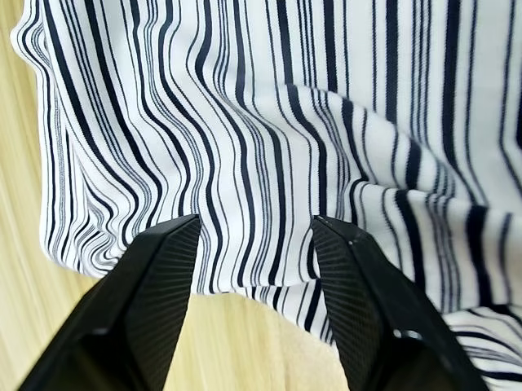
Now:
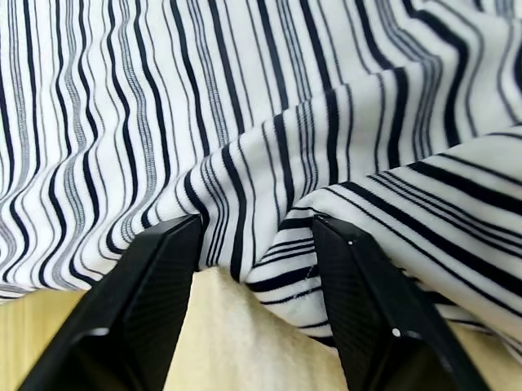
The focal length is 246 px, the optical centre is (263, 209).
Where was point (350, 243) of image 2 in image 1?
on the gripper
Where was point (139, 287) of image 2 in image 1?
on the gripper
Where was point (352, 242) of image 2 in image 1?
on the gripper
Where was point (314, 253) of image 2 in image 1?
on the gripper
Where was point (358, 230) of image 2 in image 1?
on the gripper
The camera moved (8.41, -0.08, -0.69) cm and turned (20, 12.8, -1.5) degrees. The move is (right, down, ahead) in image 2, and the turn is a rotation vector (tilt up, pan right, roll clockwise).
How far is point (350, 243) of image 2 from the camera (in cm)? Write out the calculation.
Match in image 1: it moves with the camera, so can't triangulate
Depth by eye ≈ 6.8 cm
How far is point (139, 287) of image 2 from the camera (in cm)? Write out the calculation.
Match in image 1: it moves with the camera, so can't triangulate
Depth by eye ≈ 5.7 cm
